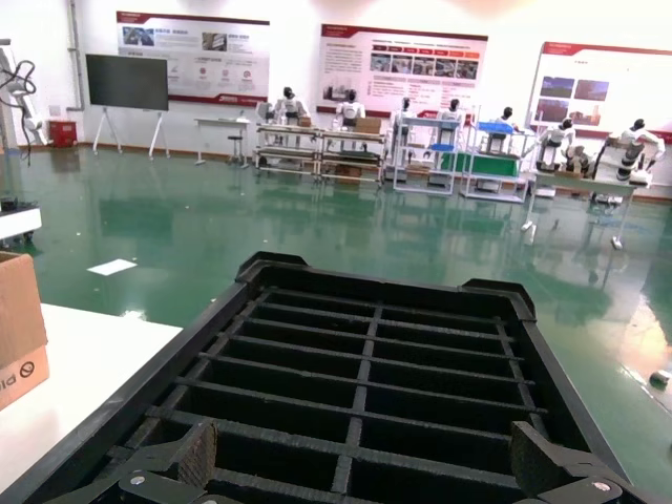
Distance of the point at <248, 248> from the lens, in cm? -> I'd say 317.9 centimeters.
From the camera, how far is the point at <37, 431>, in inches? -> Depth: 16.8 inches.
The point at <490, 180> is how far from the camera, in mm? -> 5749 millimeters or so.
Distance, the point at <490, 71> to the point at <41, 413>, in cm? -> Best guess: 636.8 centimeters.
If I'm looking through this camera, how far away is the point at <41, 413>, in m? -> Depth: 0.452 meters.
